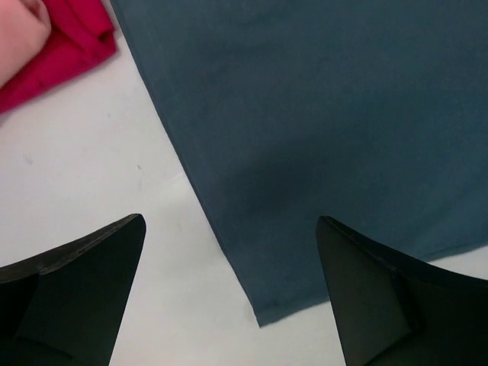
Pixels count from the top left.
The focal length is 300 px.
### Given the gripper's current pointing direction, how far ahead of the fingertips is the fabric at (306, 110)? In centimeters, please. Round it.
12 cm

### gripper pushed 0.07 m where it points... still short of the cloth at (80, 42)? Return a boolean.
true

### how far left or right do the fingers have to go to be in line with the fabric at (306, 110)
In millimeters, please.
58 mm right

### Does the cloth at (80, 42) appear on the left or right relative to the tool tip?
left

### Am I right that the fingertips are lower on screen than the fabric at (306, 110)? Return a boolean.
true

